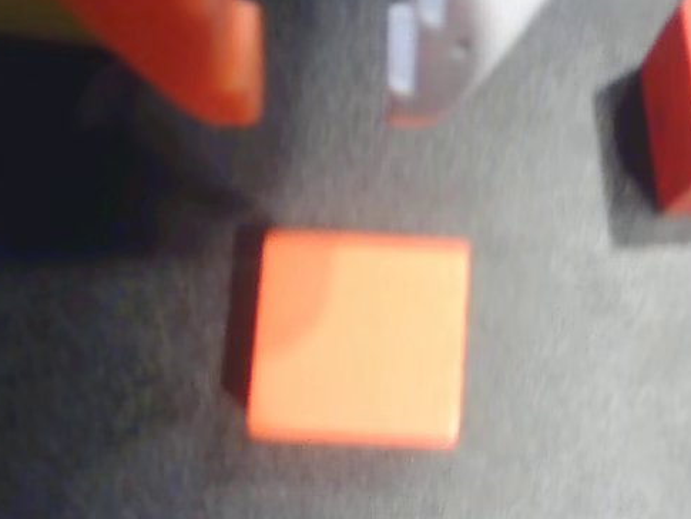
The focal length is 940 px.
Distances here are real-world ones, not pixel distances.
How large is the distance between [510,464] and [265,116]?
8.1 cm

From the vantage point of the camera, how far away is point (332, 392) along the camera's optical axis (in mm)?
138

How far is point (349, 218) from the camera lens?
177mm

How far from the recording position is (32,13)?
0.167 metres

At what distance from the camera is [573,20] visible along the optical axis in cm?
18.4

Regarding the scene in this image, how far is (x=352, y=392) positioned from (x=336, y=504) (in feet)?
0.122

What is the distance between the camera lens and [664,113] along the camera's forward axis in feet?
0.539

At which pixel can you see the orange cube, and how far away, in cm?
(358, 340), 14.0 cm

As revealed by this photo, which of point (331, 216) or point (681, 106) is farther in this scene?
point (331, 216)

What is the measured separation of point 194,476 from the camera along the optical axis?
0.554 ft

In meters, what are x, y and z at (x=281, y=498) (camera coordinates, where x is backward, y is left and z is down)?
(-0.168, 0.012, 0.043)

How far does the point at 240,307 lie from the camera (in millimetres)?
175

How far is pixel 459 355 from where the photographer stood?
139 mm

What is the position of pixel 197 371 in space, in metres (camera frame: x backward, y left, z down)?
(-0.173, 0.027, 0.021)

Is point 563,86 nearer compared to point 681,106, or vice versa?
point 681,106

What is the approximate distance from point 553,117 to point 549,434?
0.061 m
